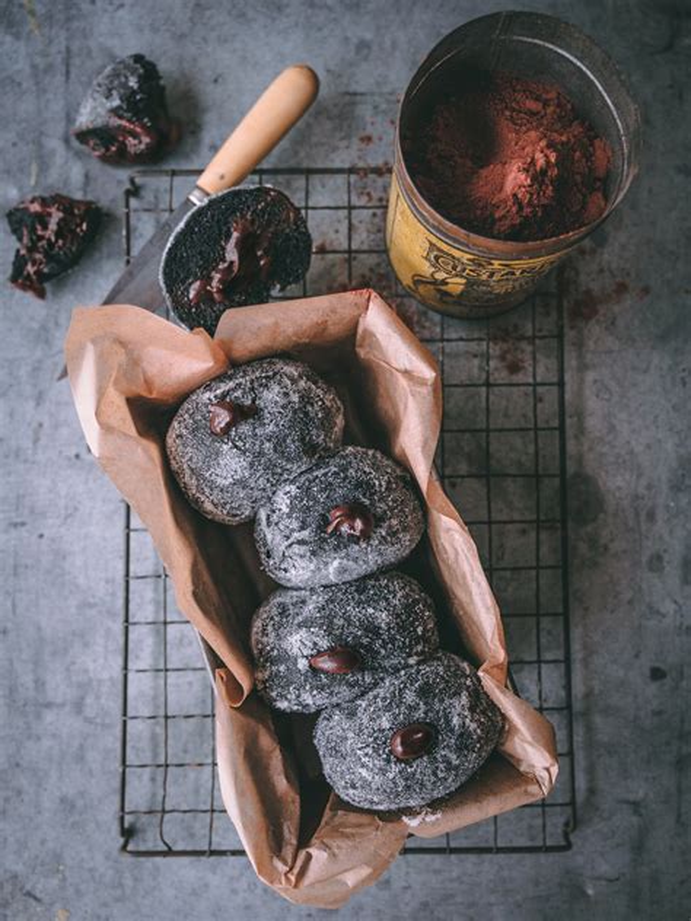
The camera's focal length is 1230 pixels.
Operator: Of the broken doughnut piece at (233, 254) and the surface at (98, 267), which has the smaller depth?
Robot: The broken doughnut piece at (233, 254)
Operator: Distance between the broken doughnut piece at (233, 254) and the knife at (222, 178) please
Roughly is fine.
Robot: 4 cm
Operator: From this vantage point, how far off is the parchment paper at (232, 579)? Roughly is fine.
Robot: 55 cm
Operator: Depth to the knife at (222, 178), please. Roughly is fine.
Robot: 55 cm
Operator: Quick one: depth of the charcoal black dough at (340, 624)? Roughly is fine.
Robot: 50 cm
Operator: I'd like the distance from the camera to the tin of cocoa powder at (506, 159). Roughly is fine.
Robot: 51 cm
